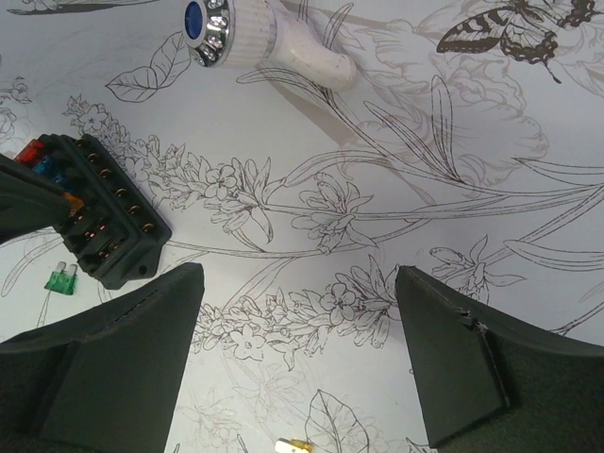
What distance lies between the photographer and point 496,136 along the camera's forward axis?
0.197 meters

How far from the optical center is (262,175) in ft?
0.725

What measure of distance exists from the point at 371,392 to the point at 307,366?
0.118 ft

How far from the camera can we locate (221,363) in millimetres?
210

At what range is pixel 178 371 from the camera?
0.122 m

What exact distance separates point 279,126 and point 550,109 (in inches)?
5.81

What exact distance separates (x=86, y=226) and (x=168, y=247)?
4.6 cm

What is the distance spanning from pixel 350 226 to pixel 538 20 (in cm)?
15.3

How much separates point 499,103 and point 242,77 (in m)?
0.151

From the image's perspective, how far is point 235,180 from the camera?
224 mm

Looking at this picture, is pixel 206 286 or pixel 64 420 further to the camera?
pixel 206 286

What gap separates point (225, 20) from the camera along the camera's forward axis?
159mm

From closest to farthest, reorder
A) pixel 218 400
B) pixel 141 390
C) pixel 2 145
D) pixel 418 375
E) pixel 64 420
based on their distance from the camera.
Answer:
1. pixel 64 420
2. pixel 141 390
3. pixel 418 375
4. pixel 218 400
5. pixel 2 145

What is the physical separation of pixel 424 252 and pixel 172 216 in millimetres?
151

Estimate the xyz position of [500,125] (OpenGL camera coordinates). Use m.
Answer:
(0.105, 0.055, -0.197)

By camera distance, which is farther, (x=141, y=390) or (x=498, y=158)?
(x=498, y=158)

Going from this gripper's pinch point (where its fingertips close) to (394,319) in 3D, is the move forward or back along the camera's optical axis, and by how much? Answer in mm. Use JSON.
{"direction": "forward", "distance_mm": 46}

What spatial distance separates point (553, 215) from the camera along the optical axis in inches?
7.31

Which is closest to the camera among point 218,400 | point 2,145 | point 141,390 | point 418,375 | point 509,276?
point 141,390

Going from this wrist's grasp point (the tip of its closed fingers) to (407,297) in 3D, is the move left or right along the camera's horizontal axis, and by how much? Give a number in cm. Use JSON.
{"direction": "right", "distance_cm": 4.4}

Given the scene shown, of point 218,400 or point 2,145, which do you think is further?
point 2,145

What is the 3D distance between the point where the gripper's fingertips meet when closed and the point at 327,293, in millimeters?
60

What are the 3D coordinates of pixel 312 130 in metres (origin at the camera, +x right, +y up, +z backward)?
(0.005, 0.058, -0.218)

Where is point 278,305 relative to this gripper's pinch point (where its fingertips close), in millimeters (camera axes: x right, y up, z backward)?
(-9, -25, -59)

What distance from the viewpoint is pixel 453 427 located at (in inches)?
3.72

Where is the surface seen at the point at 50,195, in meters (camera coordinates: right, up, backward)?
(-0.127, 0.016, -0.183)

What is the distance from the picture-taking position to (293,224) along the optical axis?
0.698ft
